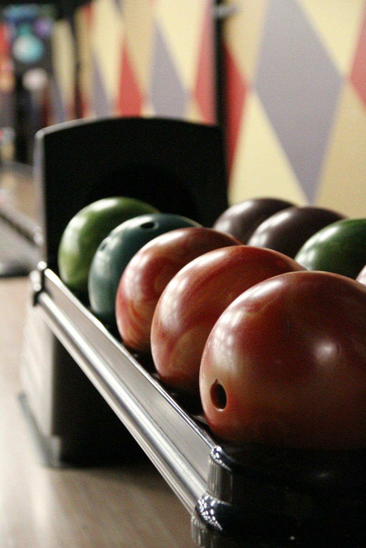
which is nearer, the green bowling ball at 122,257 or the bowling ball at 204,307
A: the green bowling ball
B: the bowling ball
B

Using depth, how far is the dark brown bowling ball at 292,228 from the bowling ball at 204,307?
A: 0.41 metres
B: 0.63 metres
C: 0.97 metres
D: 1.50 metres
A

